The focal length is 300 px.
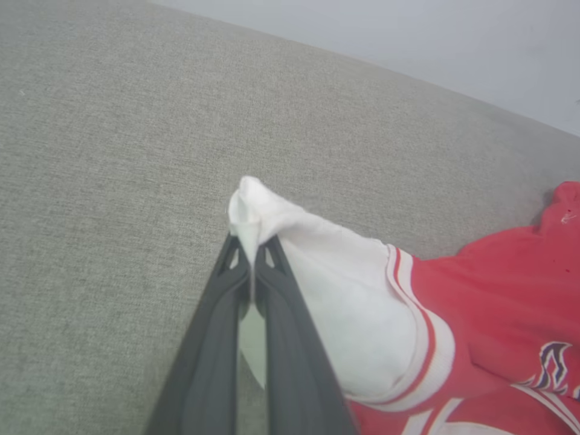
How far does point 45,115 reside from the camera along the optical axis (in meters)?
0.187

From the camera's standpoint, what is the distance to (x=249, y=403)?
147 mm

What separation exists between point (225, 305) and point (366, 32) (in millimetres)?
634

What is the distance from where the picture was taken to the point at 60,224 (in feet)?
0.506

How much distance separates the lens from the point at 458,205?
10.68 inches

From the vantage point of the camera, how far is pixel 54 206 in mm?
158

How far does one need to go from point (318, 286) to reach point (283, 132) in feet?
0.546

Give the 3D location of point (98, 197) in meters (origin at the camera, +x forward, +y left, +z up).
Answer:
(0.169, 0.117, 0.012)

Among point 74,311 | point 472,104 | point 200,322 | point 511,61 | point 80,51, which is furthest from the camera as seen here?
point 511,61

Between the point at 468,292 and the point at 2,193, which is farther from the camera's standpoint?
the point at 468,292

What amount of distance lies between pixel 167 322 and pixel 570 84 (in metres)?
0.906

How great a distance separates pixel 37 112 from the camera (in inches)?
7.37

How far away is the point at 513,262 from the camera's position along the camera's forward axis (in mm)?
245

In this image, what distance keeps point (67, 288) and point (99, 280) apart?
15 mm

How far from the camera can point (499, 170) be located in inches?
13.03

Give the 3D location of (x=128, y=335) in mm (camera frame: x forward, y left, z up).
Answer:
(143, 81, -60)

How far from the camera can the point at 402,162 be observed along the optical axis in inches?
11.03

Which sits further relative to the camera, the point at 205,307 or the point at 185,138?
the point at 185,138

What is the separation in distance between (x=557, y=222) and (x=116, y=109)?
39.9 cm

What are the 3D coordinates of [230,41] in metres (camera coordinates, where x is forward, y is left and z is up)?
(0.334, 0.070, 0.207)

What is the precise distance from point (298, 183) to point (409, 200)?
9.7 centimetres

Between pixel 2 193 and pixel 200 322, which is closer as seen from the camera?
pixel 200 322

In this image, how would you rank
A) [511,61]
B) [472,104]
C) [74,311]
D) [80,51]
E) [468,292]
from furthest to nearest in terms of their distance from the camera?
[511,61] → [472,104] → [80,51] → [468,292] → [74,311]
